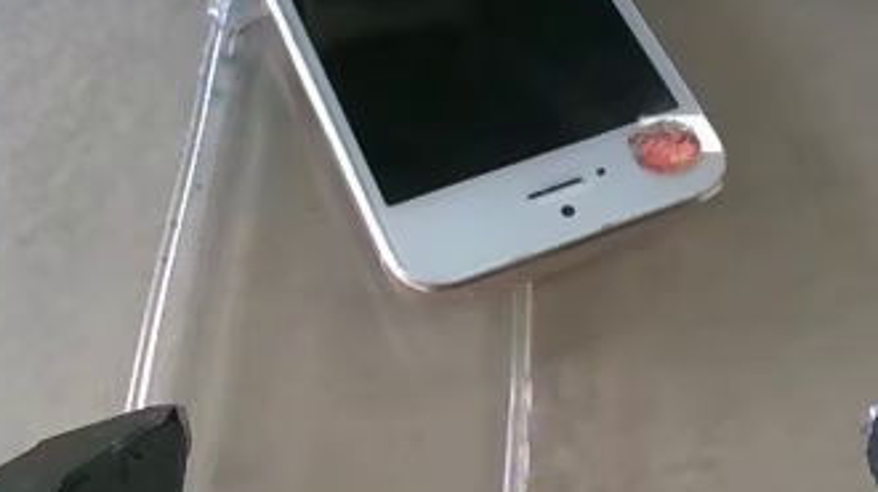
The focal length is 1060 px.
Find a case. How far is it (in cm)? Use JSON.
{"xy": [357, 405], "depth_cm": 16.1}
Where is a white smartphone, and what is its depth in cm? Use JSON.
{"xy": [504, 110], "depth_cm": 16.6}
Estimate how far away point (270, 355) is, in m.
0.167
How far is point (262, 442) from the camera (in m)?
0.160
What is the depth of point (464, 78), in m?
0.169
